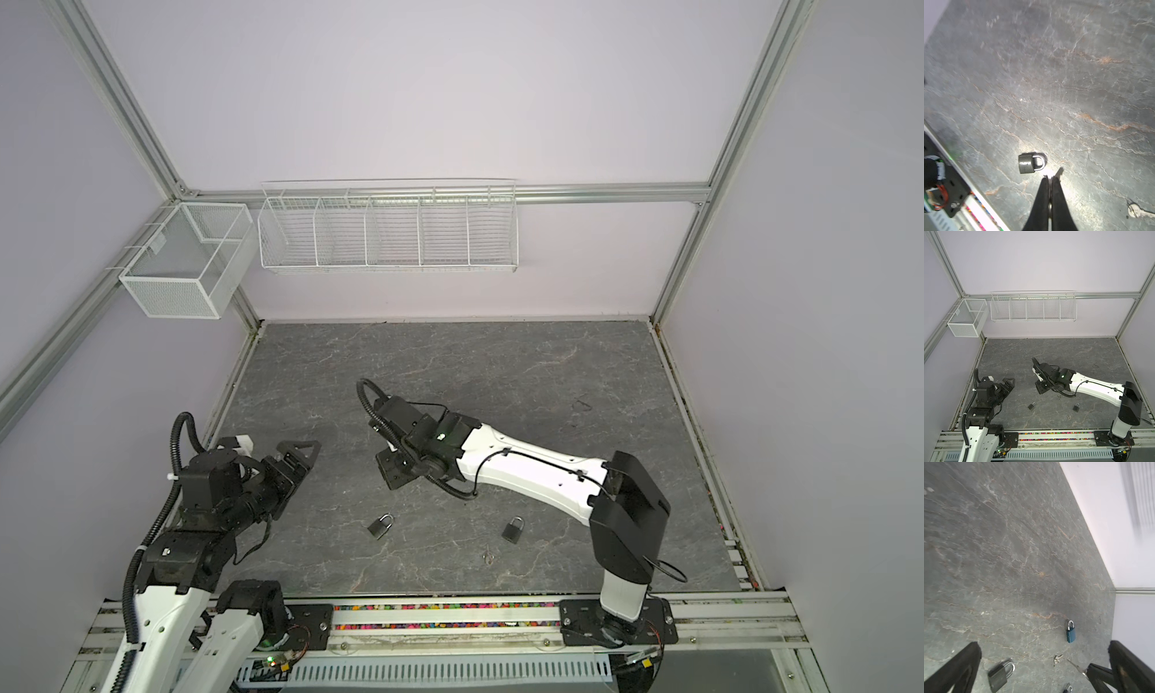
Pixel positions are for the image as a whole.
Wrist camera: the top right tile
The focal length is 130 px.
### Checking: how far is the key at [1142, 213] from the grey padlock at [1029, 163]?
193 millimetres

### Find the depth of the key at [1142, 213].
200 millimetres

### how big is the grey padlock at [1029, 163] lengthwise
53 millimetres

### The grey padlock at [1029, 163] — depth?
238 millimetres

